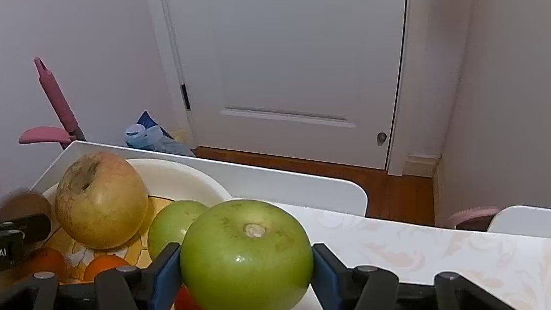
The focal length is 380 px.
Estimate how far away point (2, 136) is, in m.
0.731
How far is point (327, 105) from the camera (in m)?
1.264
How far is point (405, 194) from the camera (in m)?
1.295
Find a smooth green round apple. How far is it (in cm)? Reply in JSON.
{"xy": [245, 256], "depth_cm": 11.6}
